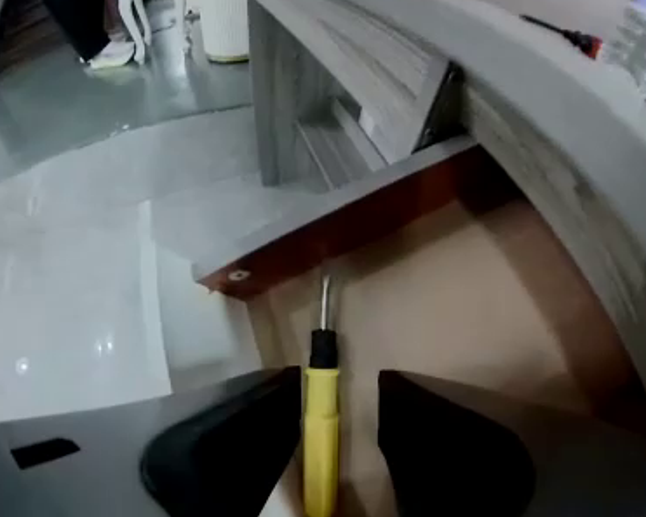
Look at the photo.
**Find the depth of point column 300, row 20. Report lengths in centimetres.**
Around 22.5cm

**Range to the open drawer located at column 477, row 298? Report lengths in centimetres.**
Around 15.2cm

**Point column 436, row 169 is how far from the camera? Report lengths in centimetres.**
Around 13.3cm

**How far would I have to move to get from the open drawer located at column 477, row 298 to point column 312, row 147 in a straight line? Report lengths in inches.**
Around 27.2in

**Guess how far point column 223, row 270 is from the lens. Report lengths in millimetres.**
Around 151mm

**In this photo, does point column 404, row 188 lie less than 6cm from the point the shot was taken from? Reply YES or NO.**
NO

